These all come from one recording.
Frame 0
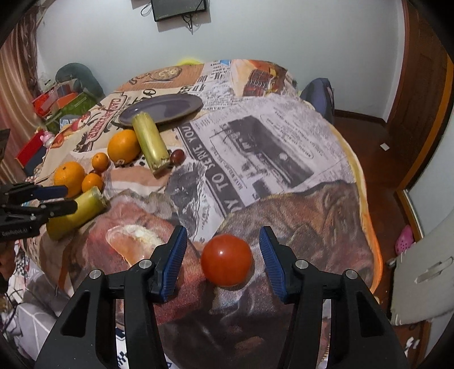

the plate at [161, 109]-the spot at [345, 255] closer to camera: The spot at [345, 255]
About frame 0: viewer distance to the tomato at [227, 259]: 0.138 meters
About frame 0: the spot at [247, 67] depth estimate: 0.473 meters
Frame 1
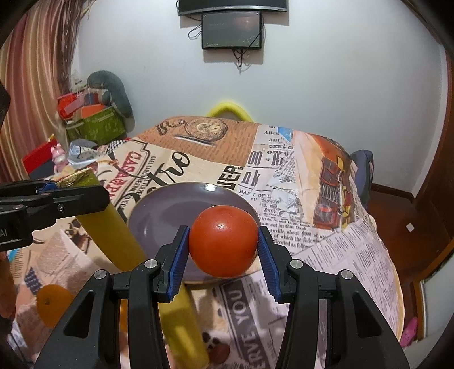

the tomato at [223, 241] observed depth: 0.099 meters
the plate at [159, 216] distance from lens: 0.261 meters
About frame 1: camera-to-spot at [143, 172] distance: 0.375 meters
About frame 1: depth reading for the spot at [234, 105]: 1.141 meters
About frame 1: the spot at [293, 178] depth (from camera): 0.341 meters
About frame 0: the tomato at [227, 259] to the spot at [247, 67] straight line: 0.571 meters
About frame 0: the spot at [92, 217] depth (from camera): 0.193 meters
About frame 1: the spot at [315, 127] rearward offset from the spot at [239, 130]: 0.586 meters
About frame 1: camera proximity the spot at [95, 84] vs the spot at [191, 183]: The spot at [191, 183]
